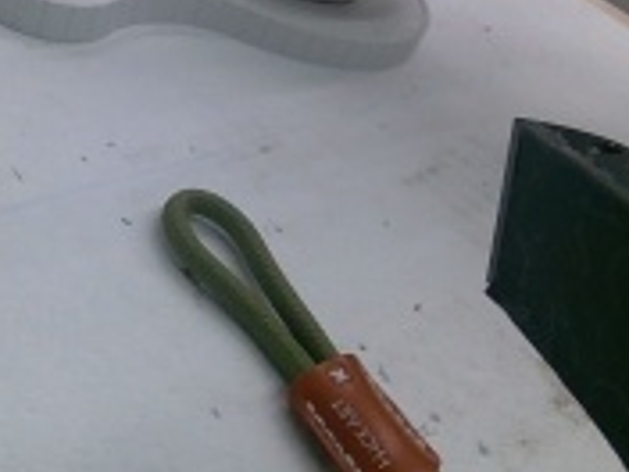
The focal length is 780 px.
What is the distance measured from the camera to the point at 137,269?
0.676ft

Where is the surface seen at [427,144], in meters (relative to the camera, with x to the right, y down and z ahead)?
(0.044, -0.038, 0.334)

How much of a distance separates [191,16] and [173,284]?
0.154 meters

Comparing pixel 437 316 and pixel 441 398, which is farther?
pixel 437 316

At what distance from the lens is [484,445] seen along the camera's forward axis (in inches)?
8.67

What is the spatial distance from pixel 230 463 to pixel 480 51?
326mm

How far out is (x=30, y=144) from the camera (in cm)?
22.2

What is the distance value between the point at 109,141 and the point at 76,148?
0.043ft

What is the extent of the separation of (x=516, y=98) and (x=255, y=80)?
16.1 cm

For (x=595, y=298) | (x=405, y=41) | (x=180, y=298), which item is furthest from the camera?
(x=405, y=41)

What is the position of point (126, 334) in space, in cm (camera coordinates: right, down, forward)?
(-4.6, 2.4, 18.9)

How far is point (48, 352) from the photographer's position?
174 millimetres

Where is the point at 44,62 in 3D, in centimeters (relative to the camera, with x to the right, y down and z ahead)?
(-9.4, -6.0, 25.6)

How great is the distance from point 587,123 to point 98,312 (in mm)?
316

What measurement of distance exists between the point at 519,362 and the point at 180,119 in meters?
0.132

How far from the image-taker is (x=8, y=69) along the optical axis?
0.799ft

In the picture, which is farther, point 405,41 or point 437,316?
point 405,41

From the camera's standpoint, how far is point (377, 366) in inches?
8.77

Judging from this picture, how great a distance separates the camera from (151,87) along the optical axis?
275 mm

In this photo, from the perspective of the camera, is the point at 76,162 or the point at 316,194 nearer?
the point at 76,162

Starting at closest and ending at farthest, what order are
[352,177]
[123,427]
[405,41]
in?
[123,427] → [352,177] → [405,41]

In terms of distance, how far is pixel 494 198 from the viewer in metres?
0.324

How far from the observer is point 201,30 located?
0.324 metres
